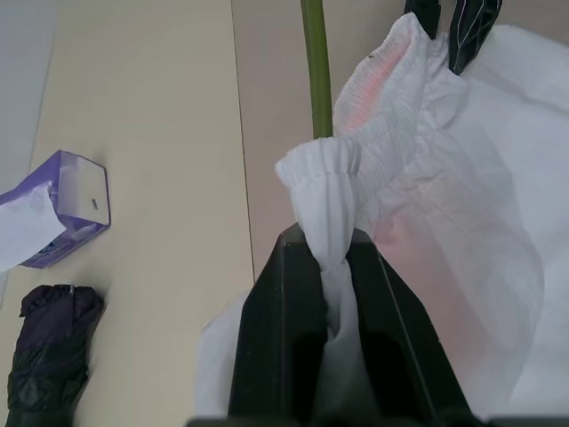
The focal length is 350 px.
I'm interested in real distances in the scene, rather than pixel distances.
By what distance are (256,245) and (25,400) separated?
0.253m

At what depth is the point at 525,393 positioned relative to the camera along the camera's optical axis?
0.590 feet

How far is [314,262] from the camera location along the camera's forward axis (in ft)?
0.231

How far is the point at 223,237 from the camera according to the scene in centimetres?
31.8

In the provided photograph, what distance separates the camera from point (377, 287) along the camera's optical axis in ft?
0.217

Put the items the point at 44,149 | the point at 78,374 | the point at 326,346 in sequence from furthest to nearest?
the point at 44,149, the point at 78,374, the point at 326,346

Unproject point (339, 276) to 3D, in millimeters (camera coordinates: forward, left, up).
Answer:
(70, -11, -12)

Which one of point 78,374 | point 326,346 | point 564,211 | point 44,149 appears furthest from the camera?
point 44,149

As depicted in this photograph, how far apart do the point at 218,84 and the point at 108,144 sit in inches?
7.09

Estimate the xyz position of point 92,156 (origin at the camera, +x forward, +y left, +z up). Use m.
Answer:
(0.466, 0.255, 0.080)

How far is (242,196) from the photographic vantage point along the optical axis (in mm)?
323

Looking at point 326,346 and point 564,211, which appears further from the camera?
point 564,211

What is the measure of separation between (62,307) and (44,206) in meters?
0.109

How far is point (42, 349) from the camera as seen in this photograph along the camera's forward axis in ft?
1.079

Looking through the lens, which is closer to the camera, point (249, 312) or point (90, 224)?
point (249, 312)

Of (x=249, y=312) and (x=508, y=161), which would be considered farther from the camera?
(x=508, y=161)

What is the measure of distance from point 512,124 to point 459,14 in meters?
0.078

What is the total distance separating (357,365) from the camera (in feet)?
0.205

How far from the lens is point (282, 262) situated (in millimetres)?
70

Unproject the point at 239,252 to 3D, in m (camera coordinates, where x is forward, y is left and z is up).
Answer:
(0.304, 0.038, -0.031)

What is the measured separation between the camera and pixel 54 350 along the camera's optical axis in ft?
1.090

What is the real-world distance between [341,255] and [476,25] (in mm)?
224

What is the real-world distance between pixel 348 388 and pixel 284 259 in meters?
0.026
